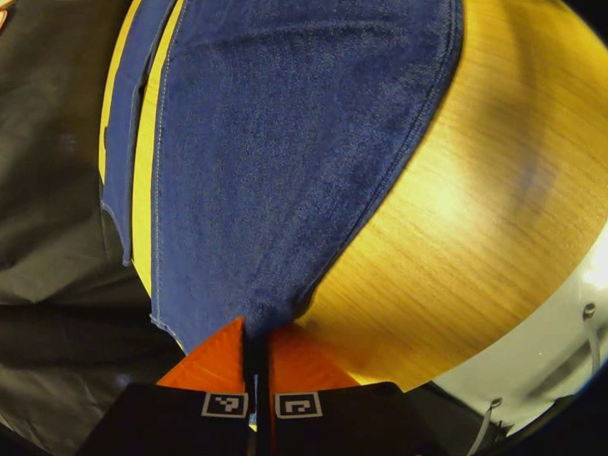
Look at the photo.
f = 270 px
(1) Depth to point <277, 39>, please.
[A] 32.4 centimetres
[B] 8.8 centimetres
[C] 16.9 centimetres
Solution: [B] 8.8 centimetres
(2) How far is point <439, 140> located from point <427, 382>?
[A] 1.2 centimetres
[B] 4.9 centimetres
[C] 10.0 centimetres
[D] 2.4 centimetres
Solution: [C] 10.0 centimetres
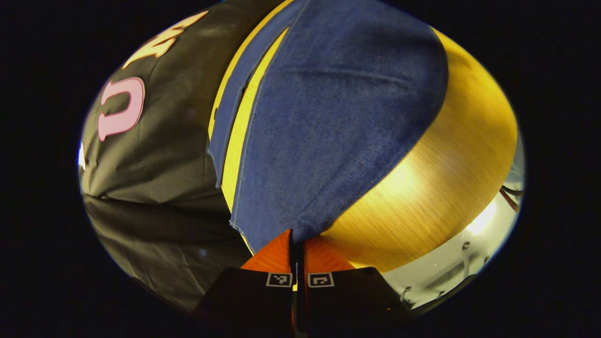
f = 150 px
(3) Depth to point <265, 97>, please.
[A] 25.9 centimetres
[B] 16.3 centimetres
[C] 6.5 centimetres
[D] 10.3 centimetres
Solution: [B] 16.3 centimetres
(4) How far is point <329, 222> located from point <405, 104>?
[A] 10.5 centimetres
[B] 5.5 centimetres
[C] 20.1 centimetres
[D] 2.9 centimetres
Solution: [A] 10.5 centimetres
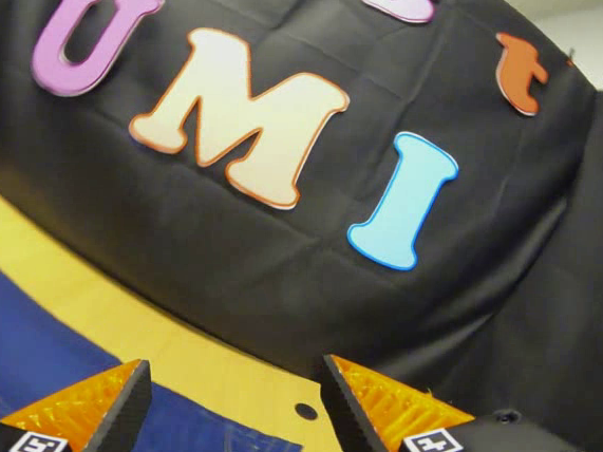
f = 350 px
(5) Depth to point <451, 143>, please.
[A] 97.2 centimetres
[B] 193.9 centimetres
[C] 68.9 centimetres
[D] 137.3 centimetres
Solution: [C] 68.9 centimetres
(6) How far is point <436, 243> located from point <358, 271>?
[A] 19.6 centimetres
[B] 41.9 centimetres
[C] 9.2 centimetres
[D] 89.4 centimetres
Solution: [A] 19.6 centimetres
